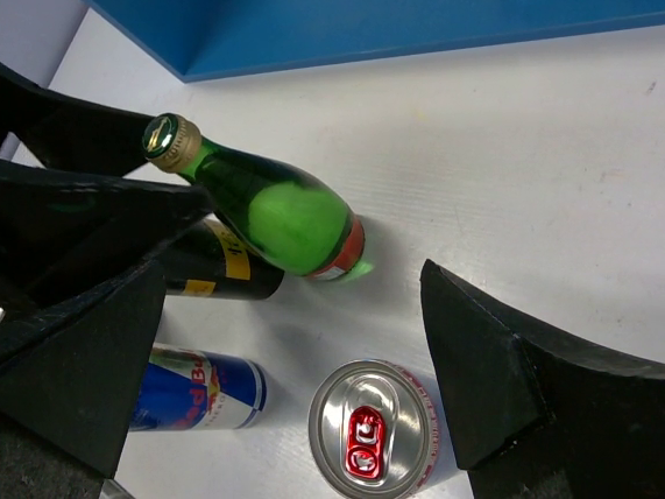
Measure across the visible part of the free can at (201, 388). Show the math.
True size ≈ 4.8 cm
Edge pixels: (195, 428), (207, 352)
Apparent size = √((207 − 195)² + (428 − 352)²) = 77 px
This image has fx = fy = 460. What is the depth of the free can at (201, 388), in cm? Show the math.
Depth = focal length × true size / apparent size = 460 × 4.8 / 77 = 28.7 cm
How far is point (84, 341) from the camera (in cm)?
9.8
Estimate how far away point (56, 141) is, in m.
0.254
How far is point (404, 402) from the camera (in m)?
0.173
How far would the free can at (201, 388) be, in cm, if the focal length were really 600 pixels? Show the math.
Depth = focal length × true size / apparent size = 600 × 4.8 / 77 = 37.4 cm
